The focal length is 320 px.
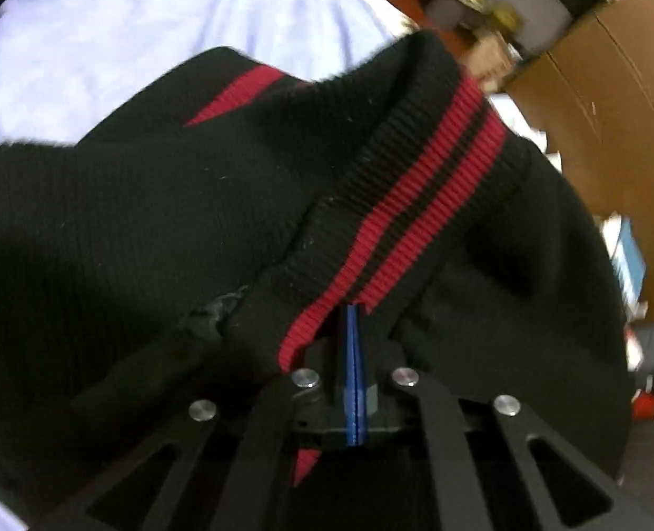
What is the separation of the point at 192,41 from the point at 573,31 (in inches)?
45.75

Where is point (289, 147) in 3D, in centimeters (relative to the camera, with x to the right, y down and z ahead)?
(-1.3, -4.1, 10.9)

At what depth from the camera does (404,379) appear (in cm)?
7.6

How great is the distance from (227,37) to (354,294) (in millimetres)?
218

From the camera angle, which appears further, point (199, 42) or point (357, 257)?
point (199, 42)

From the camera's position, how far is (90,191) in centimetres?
10.1

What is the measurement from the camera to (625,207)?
2.497ft

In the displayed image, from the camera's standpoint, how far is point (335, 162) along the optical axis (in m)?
0.105

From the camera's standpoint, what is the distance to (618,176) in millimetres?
742

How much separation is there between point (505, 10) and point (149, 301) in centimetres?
175.8

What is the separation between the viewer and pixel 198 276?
10.6 centimetres

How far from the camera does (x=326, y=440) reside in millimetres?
67

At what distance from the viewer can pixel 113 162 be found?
0.106m

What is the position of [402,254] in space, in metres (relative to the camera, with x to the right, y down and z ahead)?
(0.026, -0.004, 0.112)

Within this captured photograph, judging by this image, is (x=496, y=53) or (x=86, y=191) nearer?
(x=86, y=191)

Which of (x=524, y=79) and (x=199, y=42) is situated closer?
(x=199, y=42)

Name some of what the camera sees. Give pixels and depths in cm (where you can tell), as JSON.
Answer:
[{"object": "red-striped ribbed hem", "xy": [416, 216], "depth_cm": 10.6}, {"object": "black sweater", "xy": [148, 227], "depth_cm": 10.4}, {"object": "pale sheet", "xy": [148, 6]}]
